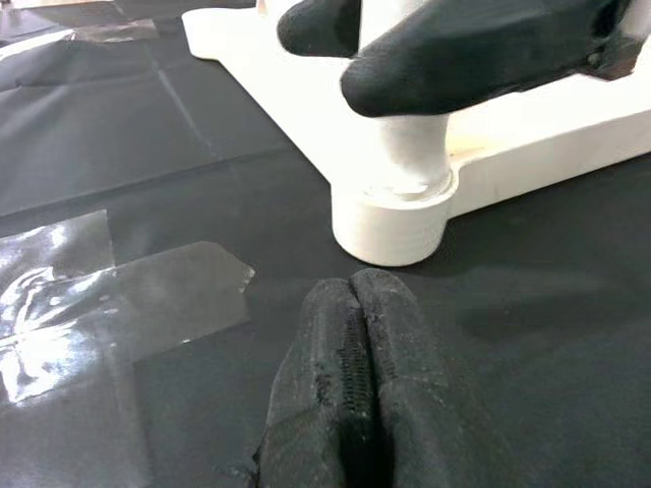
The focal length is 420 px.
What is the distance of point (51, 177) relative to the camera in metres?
0.235

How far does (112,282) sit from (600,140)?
0.243m

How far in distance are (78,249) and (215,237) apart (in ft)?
0.204

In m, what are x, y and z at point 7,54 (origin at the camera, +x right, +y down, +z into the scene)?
(-0.296, -0.174, 0.376)

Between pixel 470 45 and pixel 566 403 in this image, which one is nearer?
pixel 470 45

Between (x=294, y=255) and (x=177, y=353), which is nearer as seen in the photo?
(x=177, y=353)

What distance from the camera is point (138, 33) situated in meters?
0.438

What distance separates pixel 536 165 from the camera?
20.2 centimetres

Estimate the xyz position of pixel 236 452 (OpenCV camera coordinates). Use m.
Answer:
(-0.029, 0.064, 0.127)

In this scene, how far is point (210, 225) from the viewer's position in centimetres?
20.5

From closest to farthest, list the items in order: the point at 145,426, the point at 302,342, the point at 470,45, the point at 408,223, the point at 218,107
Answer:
the point at 302,342 → the point at 470,45 → the point at 145,426 → the point at 408,223 → the point at 218,107

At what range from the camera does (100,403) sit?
0.137m

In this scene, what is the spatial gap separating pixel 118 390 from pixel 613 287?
20.1 centimetres

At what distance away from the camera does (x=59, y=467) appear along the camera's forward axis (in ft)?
0.401

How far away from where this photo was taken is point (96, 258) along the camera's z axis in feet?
0.612

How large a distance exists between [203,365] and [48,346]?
0.195ft

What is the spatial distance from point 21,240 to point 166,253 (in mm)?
71

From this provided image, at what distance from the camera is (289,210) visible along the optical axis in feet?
0.703

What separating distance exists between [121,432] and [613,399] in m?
0.164

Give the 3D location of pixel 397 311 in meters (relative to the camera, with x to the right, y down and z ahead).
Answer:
(0.012, 0.012, 0.076)

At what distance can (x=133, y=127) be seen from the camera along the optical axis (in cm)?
28.0

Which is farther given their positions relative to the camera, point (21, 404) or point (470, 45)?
point (21, 404)

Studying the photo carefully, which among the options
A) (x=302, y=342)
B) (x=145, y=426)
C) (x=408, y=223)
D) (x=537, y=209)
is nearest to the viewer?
(x=302, y=342)
